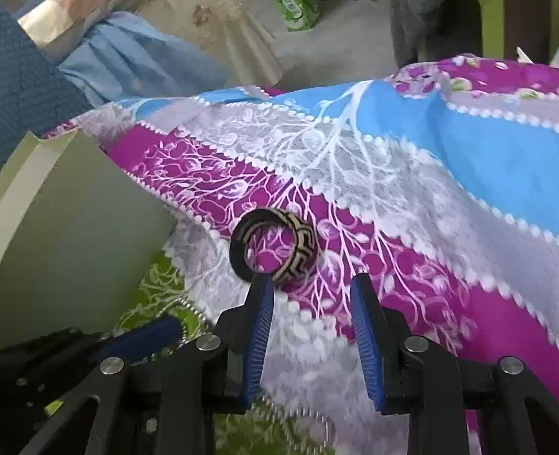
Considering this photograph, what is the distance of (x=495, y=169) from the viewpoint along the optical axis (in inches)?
6.11

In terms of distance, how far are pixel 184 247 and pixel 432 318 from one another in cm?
17.1

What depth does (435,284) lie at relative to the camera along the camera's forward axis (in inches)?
5.96

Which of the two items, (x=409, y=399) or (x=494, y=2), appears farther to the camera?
(x=494, y=2)

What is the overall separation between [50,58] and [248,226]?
45.1 cm

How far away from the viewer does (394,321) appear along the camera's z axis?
9.5cm

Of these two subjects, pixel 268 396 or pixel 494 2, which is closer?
pixel 268 396

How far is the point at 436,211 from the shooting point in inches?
5.85

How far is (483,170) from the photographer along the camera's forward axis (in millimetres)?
159

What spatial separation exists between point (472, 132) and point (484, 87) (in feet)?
0.169

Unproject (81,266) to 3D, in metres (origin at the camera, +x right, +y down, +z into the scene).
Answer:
(-0.130, 0.028, 0.182)

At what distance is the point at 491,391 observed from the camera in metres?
0.060

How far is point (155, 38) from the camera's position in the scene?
1.512 ft

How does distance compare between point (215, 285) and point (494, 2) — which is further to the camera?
point (494, 2)

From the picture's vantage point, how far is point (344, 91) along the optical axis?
0.233 meters

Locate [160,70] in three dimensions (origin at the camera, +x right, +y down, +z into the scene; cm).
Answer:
(-21.7, -27.1, 49.4)

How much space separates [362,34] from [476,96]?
1063 mm
